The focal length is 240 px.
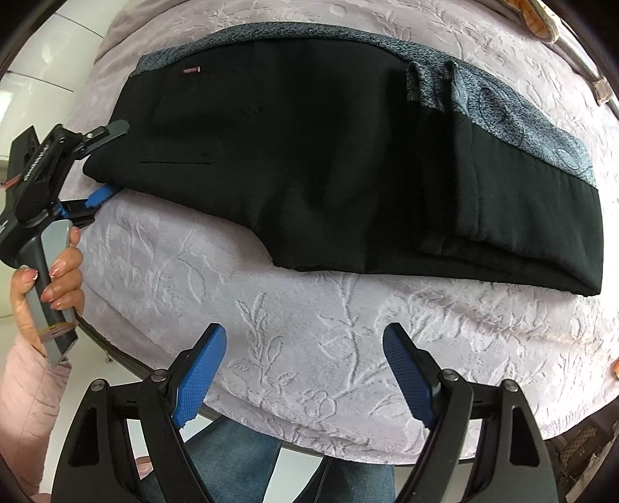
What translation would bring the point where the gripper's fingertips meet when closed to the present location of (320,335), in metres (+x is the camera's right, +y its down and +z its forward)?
(0.009, 0.015, 0.030)

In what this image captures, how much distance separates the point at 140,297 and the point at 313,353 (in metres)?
0.170

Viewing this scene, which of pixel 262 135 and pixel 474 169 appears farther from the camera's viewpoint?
pixel 262 135

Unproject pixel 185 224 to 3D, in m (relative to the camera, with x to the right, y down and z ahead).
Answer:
(-0.101, -0.031, 0.179)

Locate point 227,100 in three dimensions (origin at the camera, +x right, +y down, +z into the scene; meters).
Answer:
(-0.064, -0.133, 0.154)

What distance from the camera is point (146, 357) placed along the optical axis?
191 millimetres

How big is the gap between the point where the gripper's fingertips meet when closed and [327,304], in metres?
0.034

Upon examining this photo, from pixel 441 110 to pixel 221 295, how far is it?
0.205 metres

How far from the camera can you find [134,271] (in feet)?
0.618

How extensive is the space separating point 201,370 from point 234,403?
113 mm

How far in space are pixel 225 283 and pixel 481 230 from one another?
17.4 cm

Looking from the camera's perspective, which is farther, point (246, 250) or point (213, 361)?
point (246, 250)

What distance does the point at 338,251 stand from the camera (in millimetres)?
142

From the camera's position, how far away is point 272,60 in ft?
0.440

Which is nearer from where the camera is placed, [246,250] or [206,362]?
[206,362]

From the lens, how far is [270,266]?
6.53 inches

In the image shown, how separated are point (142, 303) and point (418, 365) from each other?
226mm

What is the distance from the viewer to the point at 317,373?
6.22 inches

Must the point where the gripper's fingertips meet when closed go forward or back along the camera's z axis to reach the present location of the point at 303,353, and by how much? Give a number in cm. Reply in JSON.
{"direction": "forward", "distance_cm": 3.1}

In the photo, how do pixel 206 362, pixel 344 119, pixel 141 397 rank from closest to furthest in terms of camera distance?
pixel 141 397
pixel 206 362
pixel 344 119

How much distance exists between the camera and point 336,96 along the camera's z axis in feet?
0.430

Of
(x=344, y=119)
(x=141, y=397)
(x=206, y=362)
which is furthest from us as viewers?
(x=344, y=119)

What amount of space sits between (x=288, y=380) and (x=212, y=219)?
13.5cm

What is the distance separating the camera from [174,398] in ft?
0.201

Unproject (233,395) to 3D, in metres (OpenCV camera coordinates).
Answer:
(-0.060, 0.111, 0.167)

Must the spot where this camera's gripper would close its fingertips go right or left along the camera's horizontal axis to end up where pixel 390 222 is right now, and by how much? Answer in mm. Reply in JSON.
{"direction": "right", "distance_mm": 50}

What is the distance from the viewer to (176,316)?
17.6 cm
